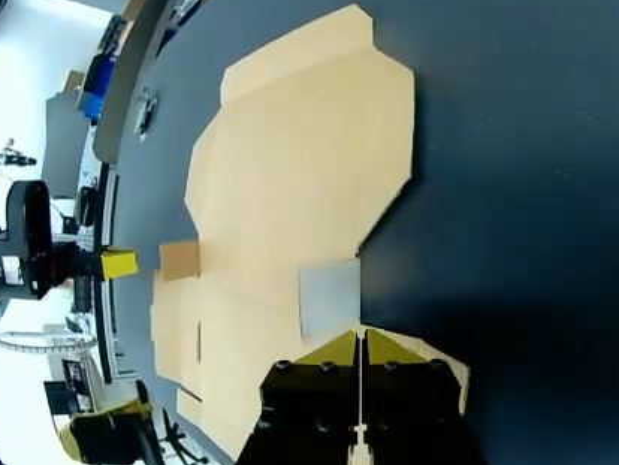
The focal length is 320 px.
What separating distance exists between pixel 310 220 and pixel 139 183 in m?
0.451

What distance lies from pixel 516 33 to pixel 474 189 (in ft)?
0.302

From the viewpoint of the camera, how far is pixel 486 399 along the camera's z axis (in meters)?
0.117

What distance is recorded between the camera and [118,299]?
1.978 ft

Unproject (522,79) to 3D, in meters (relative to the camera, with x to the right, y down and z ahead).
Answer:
(0.101, -0.075, 0.114)

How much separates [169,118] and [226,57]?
0.166 metres

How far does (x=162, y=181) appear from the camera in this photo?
0.421m

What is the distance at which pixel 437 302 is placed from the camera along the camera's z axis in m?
0.141

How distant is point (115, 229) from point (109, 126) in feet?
3.949

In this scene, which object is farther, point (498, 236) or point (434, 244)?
point (434, 244)

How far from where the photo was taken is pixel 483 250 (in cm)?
12.7

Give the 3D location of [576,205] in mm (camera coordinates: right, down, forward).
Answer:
(111, -11, 97)

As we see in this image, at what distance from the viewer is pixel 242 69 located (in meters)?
0.284

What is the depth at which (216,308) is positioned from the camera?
28.2 centimetres

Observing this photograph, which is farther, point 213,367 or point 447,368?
point 213,367

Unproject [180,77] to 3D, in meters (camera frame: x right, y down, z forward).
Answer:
(-0.225, -0.250, 0.447)

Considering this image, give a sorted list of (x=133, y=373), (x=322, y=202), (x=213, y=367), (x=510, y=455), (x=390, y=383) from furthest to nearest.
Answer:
(x=133, y=373) → (x=213, y=367) → (x=322, y=202) → (x=510, y=455) → (x=390, y=383)

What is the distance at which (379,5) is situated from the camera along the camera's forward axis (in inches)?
7.09

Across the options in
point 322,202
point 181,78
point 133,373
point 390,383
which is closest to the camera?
point 390,383

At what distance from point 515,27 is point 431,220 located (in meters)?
0.119

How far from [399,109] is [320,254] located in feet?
0.320

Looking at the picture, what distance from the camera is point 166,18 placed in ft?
5.645

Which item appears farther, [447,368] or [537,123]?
[537,123]
